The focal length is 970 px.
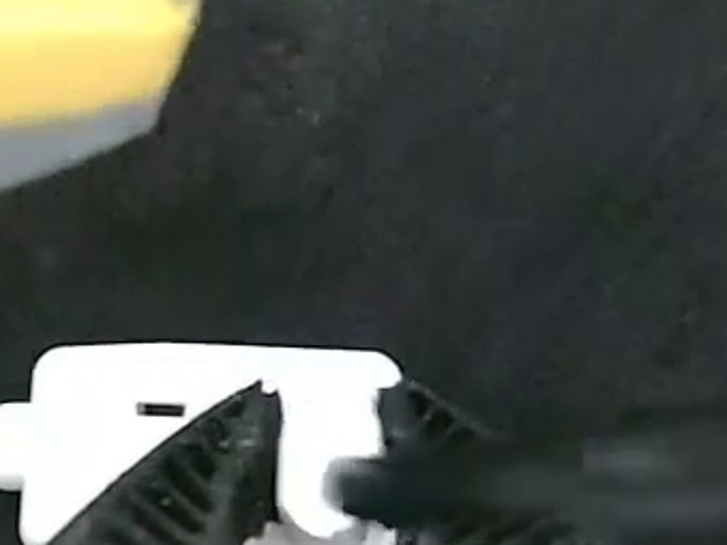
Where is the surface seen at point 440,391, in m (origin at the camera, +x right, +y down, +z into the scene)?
(0.012, 0.018, 0.148)

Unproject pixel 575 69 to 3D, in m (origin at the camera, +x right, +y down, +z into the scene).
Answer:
(0.035, -0.034, 0.161)

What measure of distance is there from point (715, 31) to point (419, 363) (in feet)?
0.25

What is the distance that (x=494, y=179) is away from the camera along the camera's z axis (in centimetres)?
15.6

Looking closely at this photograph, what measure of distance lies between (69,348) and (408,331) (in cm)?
5.0

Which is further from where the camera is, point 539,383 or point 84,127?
point 539,383

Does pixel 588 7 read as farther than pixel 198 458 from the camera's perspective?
Yes

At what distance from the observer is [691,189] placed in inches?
6.16

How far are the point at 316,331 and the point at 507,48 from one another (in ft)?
0.19

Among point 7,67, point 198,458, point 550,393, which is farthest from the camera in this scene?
point 550,393

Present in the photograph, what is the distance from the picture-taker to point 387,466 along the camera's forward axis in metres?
0.11

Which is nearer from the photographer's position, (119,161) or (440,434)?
(440,434)

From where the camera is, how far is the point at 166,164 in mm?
156

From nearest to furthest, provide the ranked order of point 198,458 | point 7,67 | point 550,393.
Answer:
point 7,67, point 198,458, point 550,393

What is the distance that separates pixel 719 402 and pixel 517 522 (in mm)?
60

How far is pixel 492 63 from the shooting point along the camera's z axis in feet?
0.53

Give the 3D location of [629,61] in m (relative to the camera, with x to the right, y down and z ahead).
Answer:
(0.044, -0.035, 0.162)

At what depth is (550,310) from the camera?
0.15 meters

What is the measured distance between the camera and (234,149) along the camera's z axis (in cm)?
15.7

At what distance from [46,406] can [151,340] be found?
2.2 centimetres

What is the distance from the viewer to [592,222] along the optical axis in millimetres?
155

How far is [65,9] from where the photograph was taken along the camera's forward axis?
0.07 meters
